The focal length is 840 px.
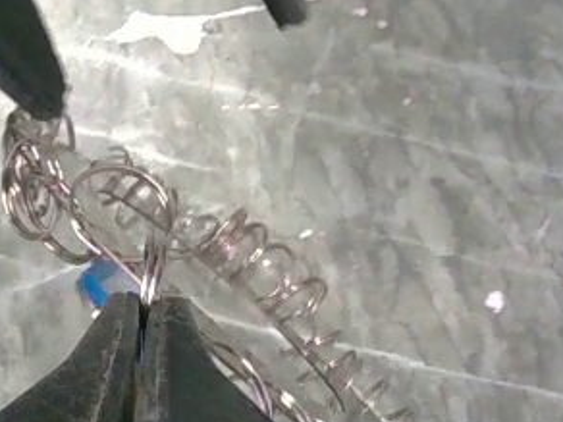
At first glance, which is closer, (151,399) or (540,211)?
(151,399)

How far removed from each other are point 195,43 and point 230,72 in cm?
1.7

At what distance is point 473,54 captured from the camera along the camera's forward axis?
0.991ft

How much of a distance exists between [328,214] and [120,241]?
0.08 m

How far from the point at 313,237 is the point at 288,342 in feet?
0.13

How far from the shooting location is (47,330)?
307mm

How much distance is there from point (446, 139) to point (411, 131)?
0.01 m

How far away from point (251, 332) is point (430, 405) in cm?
6.7

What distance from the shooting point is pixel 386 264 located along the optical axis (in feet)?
0.99

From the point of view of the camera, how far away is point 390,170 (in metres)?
0.30

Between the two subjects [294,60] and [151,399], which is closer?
[151,399]

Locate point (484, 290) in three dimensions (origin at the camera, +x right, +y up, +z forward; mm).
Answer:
(69, -27, 300)

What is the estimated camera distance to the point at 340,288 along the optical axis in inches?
11.90

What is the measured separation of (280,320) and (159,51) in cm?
10.8

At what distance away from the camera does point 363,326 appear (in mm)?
302

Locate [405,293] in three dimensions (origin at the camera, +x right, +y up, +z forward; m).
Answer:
(0.042, -0.029, 0.301)

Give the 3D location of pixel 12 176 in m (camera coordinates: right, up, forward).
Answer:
(-0.102, 0.013, 0.308)

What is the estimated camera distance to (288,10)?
13.8cm

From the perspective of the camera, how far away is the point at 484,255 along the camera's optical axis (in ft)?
0.98

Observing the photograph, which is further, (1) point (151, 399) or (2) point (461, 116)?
(2) point (461, 116)

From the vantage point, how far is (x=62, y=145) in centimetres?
30.8
